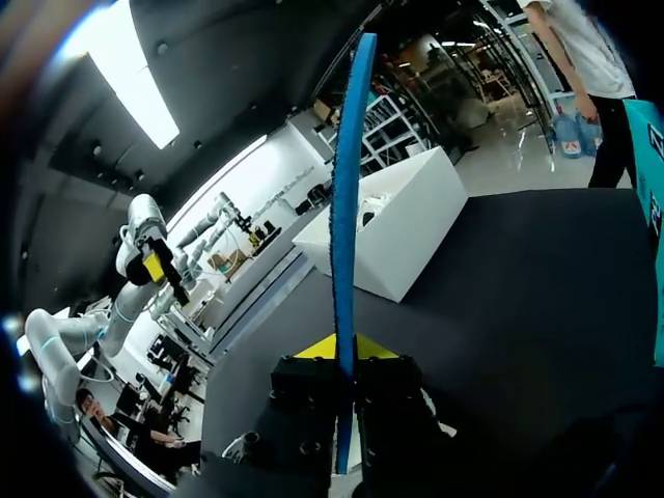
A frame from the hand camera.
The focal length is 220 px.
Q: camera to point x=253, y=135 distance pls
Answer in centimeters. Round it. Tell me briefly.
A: That's 396 centimeters.
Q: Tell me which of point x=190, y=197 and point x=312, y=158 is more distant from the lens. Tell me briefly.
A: I'd go with point x=312, y=158.
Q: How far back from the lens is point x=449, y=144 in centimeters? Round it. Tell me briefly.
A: About 272 centimeters from the camera.
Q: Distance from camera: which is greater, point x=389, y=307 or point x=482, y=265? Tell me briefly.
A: Point x=389, y=307.
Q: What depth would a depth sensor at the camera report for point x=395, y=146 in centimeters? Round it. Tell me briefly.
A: I'd estimate 376 centimeters.
